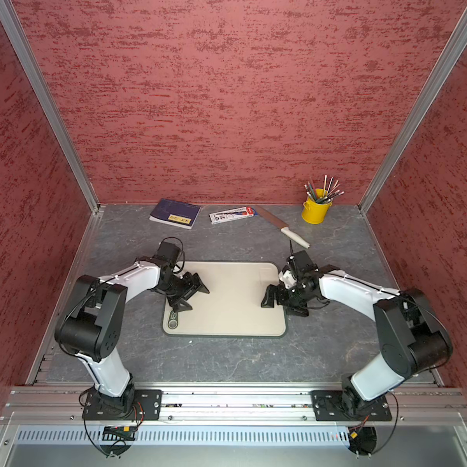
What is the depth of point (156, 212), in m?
1.20
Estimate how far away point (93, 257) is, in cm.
106.8
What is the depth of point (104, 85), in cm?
87.7
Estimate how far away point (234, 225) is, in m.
1.17
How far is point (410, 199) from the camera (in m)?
0.98
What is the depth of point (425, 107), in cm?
90.5
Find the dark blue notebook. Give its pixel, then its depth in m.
(182, 215), 1.183 m
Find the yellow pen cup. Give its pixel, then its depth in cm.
(313, 211), 113.3 cm
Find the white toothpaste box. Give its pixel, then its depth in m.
(218, 217), 1.173 m
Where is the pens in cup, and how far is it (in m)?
(329, 193), 1.112 m
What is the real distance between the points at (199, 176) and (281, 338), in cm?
68.1
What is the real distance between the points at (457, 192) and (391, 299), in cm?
52.1
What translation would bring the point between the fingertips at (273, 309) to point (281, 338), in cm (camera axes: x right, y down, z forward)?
1.5, 7.7, -4.0
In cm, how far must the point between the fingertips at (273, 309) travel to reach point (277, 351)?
12.4
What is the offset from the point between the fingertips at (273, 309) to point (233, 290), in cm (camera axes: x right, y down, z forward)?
-12.6, -5.0, 5.5
